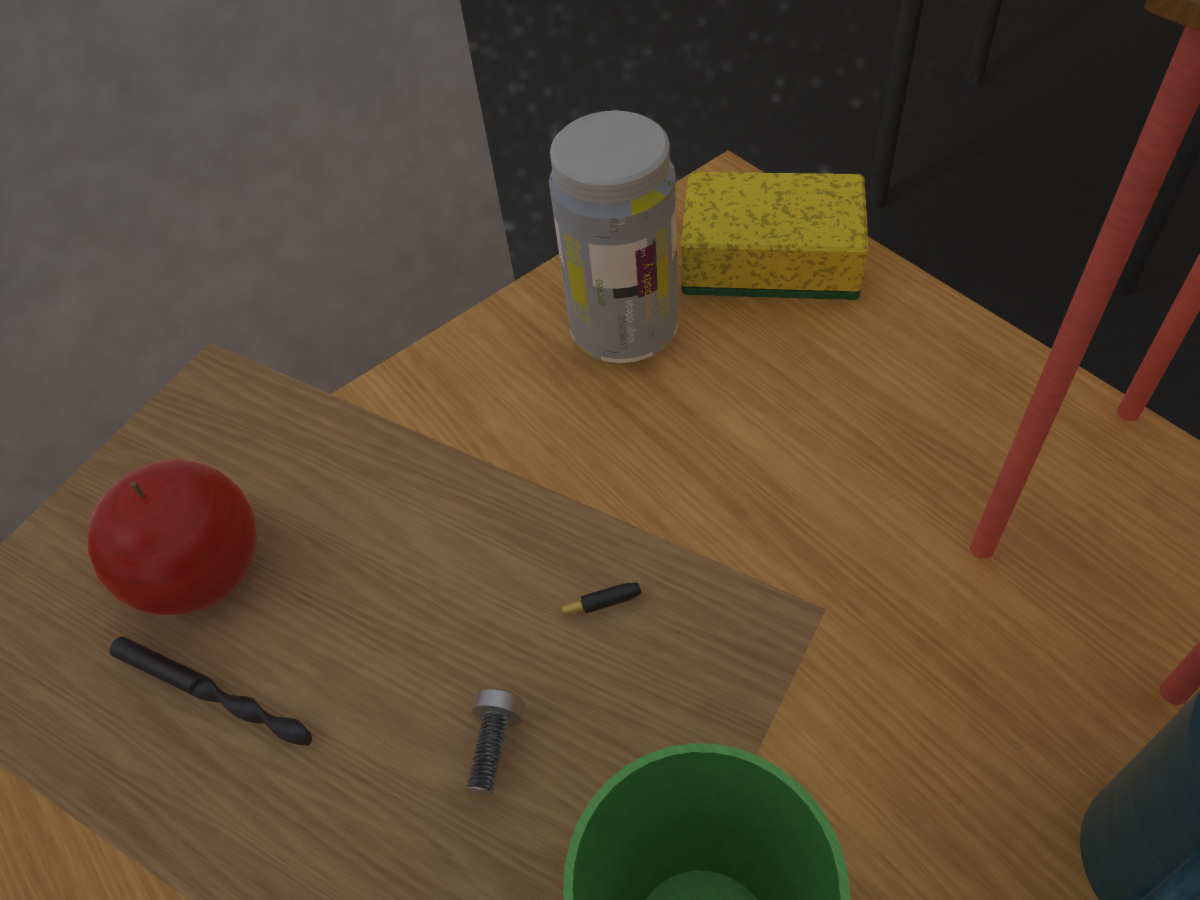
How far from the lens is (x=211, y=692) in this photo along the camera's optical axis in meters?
0.47

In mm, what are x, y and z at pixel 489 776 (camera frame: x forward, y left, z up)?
(423, 47, -139)

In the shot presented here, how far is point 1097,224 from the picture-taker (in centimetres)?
150.6

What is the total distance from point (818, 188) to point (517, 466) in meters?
0.25

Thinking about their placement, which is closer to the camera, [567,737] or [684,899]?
[684,899]

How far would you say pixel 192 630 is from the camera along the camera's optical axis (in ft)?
1.62

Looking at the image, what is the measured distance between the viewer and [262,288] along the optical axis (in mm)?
944

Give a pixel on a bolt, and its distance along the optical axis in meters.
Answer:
(491, 736), 0.433 meters

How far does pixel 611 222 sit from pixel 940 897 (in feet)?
1.09

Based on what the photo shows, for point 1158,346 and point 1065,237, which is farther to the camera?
point 1065,237

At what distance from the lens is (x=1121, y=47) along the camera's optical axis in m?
1.77

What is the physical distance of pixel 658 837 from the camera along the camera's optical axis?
1.230ft

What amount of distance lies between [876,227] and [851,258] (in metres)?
1.04

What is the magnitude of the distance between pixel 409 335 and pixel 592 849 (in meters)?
0.85

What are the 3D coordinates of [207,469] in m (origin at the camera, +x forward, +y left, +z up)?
(0.483, 0.190, -0.009)

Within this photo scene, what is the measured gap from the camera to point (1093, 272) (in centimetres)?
34.0

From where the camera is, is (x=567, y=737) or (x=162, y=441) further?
(x=162, y=441)

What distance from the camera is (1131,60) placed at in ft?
5.73
